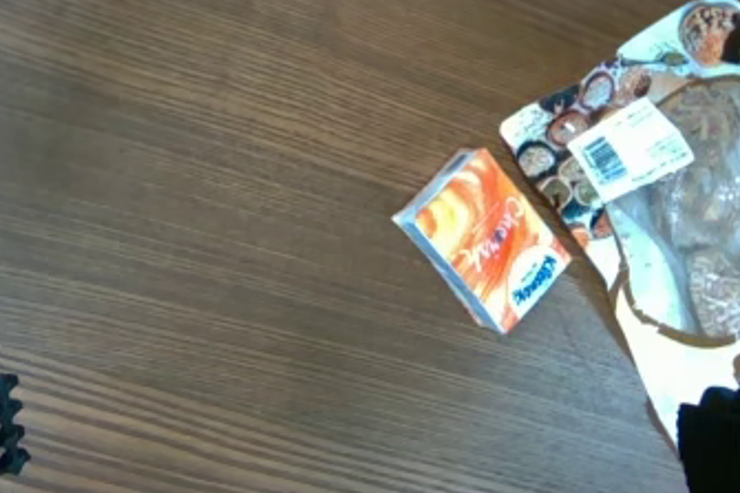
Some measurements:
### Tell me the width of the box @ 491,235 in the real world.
approx. 7 cm

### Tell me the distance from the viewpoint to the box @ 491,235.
approx. 33 cm

